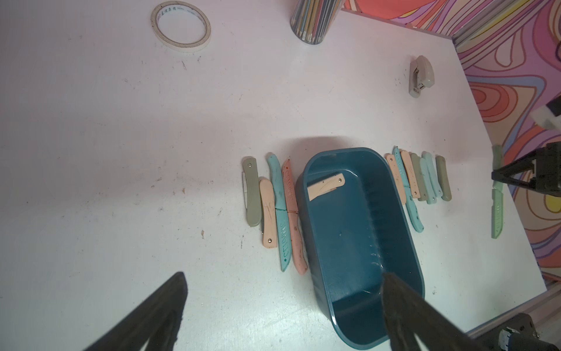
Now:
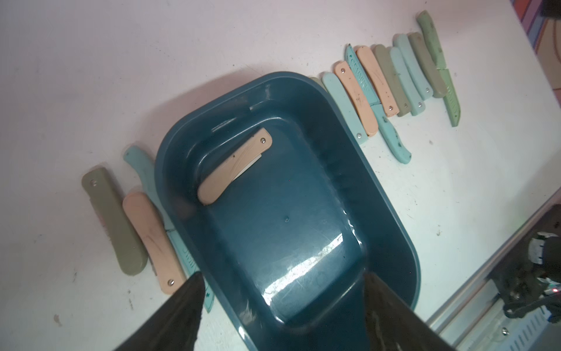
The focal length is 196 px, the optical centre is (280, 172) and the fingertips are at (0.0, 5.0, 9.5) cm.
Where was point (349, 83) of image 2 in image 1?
[393, 168]
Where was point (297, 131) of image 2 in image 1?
[358, 183]
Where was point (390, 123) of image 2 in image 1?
[413, 202]
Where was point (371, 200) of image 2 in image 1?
[401, 242]
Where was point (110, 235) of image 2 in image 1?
[247, 198]
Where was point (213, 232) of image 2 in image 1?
[309, 221]
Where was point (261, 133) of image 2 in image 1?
[340, 176]
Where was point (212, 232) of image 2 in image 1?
[309, 220]
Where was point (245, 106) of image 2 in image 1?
[333, 157]
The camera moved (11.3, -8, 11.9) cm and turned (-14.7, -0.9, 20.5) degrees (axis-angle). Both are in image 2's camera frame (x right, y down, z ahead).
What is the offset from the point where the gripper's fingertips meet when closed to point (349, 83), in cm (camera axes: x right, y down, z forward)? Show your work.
In image 1: (393, 168)
Lens distortion: small
With the camera's turn undone = (393, 168) rotated by (14.7, 0.9, -20.5) degrees = (386, 73)
Parallax in x = 386 − 349 = 37 px
Pixels from centre = 386 − 280 = 106 px
Depth = (focal length × move right − pixels from centre × move ahead) / parallax = (196 × 11.3 − 106 × 11.9) / 37 = (2214.8 − 1261.4) / 37 = 953.4 / 37 = 25.8 cm
Right of the camera ≈ 9.0 cm
Down from the camera ≈ -10.9 cm
From the fingertips = (right, down, depth) − fingertips = (9.0, -10.9, 25.8) − (0.0, 5.0, 9.5) = (9.0, -15.9, 16.3) cm
Is that point where the fingertips would close? no
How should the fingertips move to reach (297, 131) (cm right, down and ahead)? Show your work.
In image 1: (358, 183)
Lens distortion: small
With the camera's turn undone = (358, 183) rotated by (14.7, 0.9, -20.5) degrees = (354, 103)
Parallax in x = 354 − 297 = 57 px
Pixels from centre = 354 − 280 = 74 px
Depth = (focal length × move right − pixels from centre × move ahead) / parallax = (196 × 11.3 − 74 × 11.9) / 57 = (2214.8 − 880.6) / 57 = 1334.2 / 57 = 23.4 cm
Right of the camera ≈ 1.9 cm
Down from the camera ≈ -4.5 cm
From the fingertips = (right, down, depth) − fingertips = (1.9, -4.5, 23.4) − (0.0, 5.0, 9.5) = (1.9, -9.5, 13.9) cm
Is that point where the fingertips would close? no
